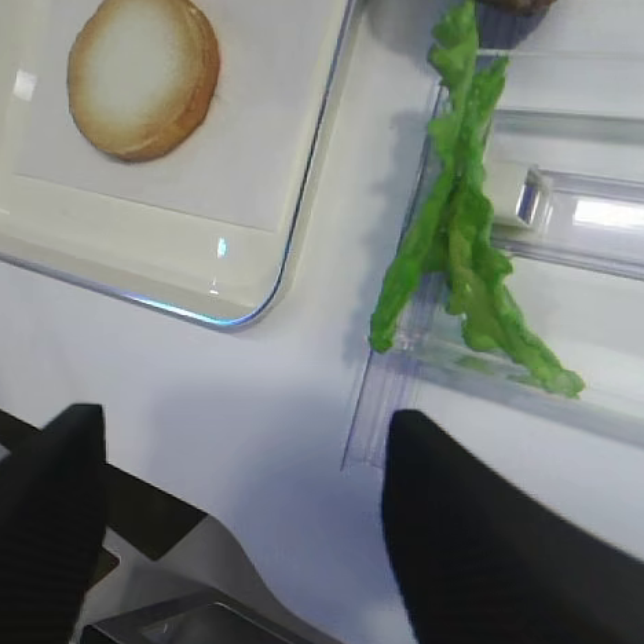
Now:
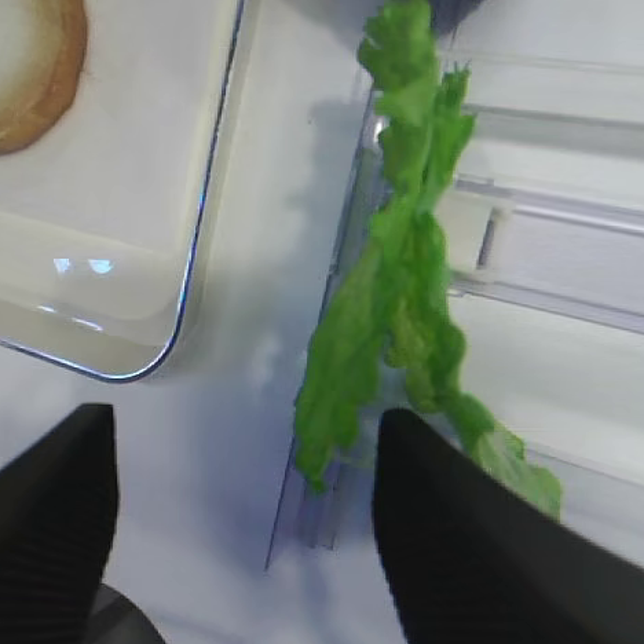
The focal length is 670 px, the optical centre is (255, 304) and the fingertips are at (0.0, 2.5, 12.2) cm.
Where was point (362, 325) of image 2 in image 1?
[425, 242]
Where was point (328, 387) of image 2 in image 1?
[397, 288]
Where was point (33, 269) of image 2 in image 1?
[165, 248]
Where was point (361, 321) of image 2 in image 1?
[424, 239]
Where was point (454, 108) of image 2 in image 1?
[494, 75]
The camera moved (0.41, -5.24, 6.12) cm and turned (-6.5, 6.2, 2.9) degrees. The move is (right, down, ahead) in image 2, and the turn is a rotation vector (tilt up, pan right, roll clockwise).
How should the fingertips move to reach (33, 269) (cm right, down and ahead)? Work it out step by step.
Same point in image 1: (165, 248)
Lens distortion: small
Corrected for the turn = (165, 248) rotated by (6.5, -6.2, -2.9) degrees = (83, 175)
Disparity in y = 175 − 269 = -94 px
Pixels from centre = 175 − 304 = -129 px
Depth = (focal length × move down − pixels from centre × move ahead) / disparity = (670 × (-5.24) − (-129) × 6.12) / (-94) = (-3510.8 − (-789.48)) / (-94) = -2721.32 / (-94) = 29.0 cm
Right of the camera = (x − centre x) × depth / focal length = (33 − 255) × 29.0 / 670 = -9.6 cm
Down from the camera = (y − centre y) × depth / focal length = (269 − 304) × 29.0 / 670 = -1.5 cm
Offset = (right, down, depth) − fingertips = (-9.6, -1.5, 29.0) − (0.0, 2.5, 12.2) = (-9.6, -4.0, 16.8) cm
Between the fingers? no
